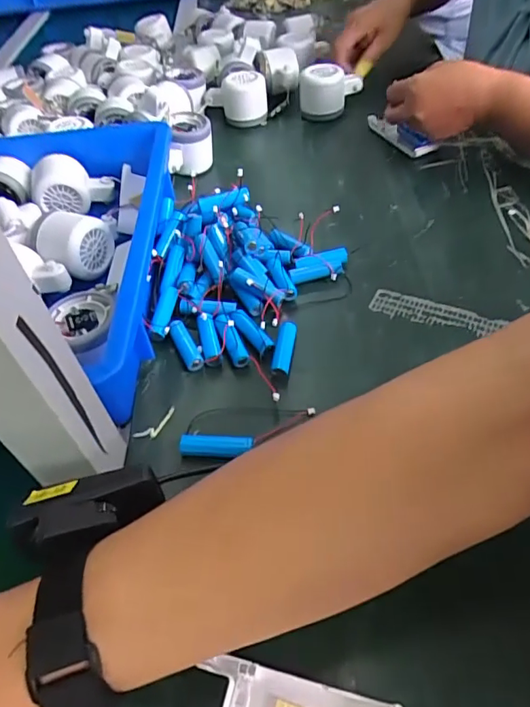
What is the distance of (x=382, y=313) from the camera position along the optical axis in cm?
42.7

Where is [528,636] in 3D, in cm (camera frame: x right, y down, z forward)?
(15.1, 16.2, 28.6)

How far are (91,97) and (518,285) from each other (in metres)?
0.593

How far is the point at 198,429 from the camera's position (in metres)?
0.364

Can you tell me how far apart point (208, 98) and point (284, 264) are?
0.363 m

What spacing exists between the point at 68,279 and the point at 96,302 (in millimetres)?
81

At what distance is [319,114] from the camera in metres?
0.667

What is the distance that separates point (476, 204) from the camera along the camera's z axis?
1.695 ft

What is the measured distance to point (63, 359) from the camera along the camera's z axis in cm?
25.4

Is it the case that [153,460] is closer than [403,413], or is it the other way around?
[403,413]

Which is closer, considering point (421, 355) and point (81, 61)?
point (421, 355)

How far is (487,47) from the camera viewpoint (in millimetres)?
633

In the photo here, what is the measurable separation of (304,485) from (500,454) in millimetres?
81

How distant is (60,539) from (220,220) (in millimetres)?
313

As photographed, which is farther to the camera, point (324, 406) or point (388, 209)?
point (388, 209)

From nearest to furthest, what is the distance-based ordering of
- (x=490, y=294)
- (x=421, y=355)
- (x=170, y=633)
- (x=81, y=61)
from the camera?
(x=170, y=633) < (x=421, y=355) < (x=490, y=294) < (x=81, y=61)

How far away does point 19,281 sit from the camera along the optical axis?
0.221m

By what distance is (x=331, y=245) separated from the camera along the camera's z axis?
1.566ft

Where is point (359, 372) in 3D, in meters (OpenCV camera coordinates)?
(0.072, 0.015, 0.379)

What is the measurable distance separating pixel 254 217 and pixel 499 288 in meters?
0.230

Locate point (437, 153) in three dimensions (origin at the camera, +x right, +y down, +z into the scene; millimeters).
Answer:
(201, -233, 580)

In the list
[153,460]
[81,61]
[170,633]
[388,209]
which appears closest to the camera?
[170,633]

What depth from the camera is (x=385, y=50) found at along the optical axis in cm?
67.3
